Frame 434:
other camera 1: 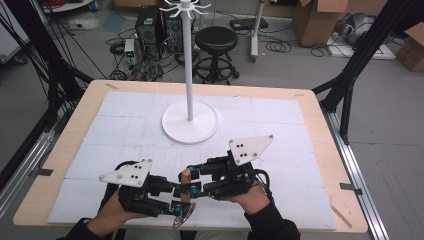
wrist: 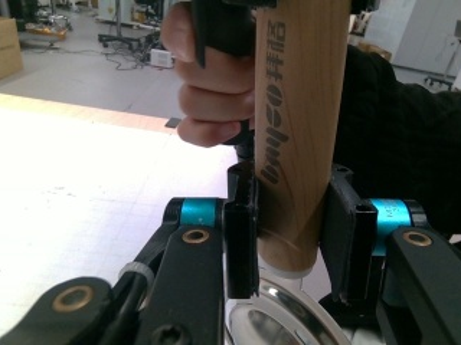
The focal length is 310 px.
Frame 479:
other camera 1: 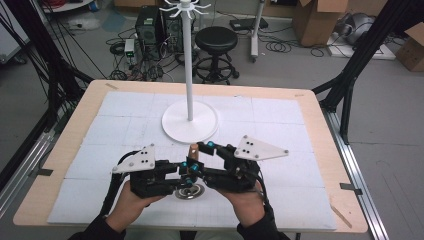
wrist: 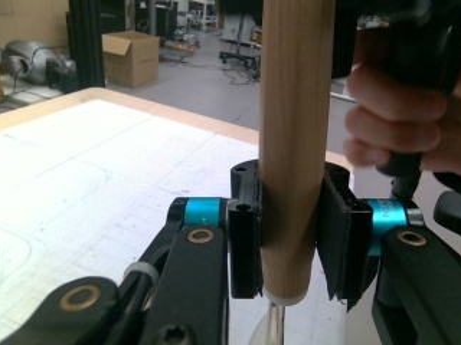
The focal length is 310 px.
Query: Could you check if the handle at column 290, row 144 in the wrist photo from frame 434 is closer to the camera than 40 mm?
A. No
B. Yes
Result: A. No
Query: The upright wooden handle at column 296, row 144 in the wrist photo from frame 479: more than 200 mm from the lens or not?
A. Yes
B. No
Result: B. No
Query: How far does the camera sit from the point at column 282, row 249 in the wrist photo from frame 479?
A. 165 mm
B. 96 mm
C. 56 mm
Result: B. 96 mm
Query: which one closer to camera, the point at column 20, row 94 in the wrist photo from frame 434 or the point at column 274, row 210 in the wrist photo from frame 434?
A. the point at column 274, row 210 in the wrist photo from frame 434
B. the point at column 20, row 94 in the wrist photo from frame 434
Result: A. the point at column 274, row 210 in the wrist photo from frame 434
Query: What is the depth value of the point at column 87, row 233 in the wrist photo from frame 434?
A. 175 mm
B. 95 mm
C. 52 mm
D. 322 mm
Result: D. 322 mm
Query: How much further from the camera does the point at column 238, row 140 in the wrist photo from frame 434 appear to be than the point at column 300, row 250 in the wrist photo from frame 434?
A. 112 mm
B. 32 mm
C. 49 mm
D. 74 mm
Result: A. 112 mm
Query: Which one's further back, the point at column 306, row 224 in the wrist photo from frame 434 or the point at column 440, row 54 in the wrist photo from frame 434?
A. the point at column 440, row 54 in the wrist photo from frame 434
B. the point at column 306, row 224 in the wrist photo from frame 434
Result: A. the point at column 440, row 54 in the wrist photo from frame 434
